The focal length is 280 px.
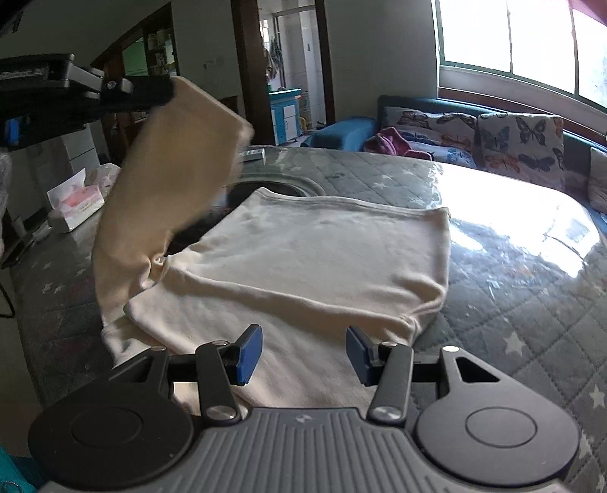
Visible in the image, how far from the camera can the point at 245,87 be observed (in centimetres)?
215.6

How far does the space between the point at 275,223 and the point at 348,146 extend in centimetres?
114.1

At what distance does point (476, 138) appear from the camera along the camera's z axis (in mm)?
1367

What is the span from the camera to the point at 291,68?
3.644 m

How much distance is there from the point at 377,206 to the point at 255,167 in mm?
319

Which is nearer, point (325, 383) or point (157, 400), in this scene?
point (157, 400)

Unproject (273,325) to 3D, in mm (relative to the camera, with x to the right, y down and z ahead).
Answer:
(-22, 49, 213)

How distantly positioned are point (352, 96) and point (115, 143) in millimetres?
3753

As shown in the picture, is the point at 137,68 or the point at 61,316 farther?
the point at 137,68

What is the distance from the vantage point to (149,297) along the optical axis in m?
0.235

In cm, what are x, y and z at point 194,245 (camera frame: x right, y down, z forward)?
(-12.6, -1.9, 31.8)

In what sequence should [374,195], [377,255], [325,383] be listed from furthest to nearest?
[374,195], [377,255], [325,383]

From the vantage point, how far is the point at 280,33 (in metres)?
3.178

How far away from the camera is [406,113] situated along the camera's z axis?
1.528 m

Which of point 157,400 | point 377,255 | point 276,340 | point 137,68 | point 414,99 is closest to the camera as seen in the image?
point 157,400

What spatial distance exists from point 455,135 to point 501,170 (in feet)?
1.177

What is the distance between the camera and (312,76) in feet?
12.277

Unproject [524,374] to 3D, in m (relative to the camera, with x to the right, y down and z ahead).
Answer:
(0.166, 0.083, 0.147)

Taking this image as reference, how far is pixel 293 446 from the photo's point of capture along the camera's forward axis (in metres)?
0.046

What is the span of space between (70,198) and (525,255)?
80.7cm

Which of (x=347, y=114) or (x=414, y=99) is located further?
(x=347, y=114)

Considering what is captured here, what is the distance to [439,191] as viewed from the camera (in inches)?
15.58

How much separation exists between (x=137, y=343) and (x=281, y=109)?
335.5 centimetres
